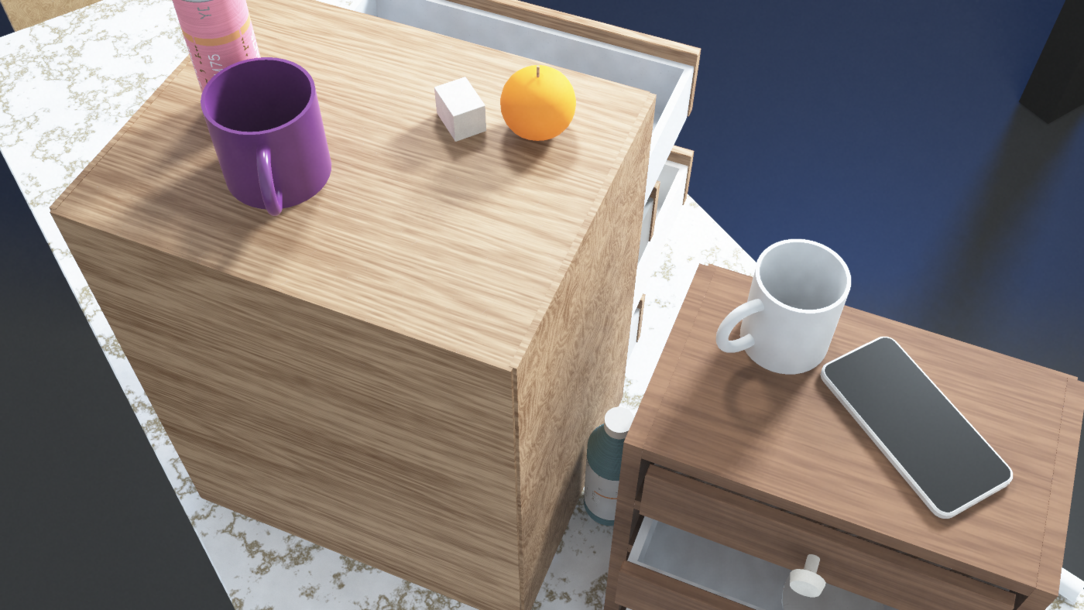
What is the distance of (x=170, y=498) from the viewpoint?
2239mm

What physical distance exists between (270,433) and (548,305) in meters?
0.359

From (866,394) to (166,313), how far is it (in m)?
0.580

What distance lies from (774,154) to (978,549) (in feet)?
6.887

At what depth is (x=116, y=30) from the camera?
5.718 ft

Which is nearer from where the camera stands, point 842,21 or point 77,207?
point 77,207

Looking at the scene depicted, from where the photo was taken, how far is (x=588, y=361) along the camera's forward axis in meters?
1.035

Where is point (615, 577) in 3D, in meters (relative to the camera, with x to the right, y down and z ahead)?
(0.071, 0.267, 1.080)

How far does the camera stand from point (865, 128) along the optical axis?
288.3 centimetres

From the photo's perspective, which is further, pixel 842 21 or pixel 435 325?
pixel 842 21

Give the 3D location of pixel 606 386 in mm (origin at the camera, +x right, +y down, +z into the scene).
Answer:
(70, 88, 1189)

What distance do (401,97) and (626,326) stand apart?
377 mm

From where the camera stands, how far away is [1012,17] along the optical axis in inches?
124.19

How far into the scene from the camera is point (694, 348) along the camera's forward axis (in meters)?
0.930

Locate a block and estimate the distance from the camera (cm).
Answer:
(460,109), 89.5 cm

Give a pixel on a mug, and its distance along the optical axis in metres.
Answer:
[273,151], 0.820 metres

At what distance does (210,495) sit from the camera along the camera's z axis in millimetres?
1232

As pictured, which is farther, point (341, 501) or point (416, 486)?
point (341, 501)

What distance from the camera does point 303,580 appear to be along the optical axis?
1.193 metres
